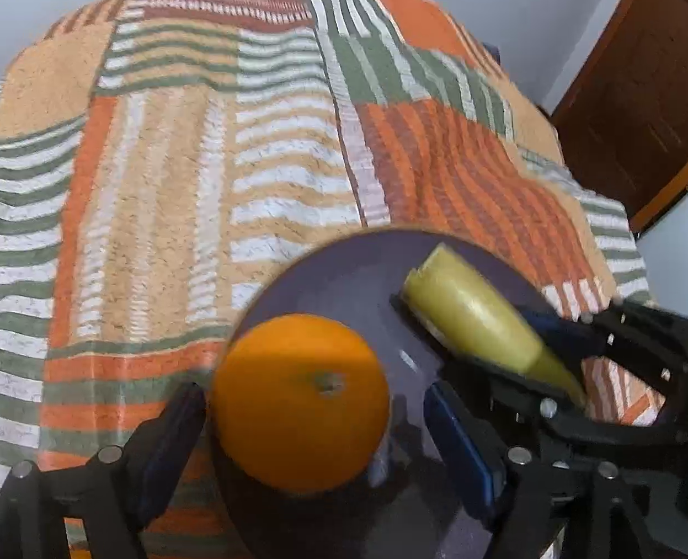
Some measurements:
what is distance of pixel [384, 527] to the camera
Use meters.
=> 0.117 meters.
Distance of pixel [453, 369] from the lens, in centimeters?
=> 14.4 centimeters.
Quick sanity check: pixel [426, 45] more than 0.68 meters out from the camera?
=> No.
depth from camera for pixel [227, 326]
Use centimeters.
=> 14.0 centimeters.
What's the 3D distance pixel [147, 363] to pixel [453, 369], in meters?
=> 0.140 meters.
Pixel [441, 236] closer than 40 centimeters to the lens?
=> Yes.
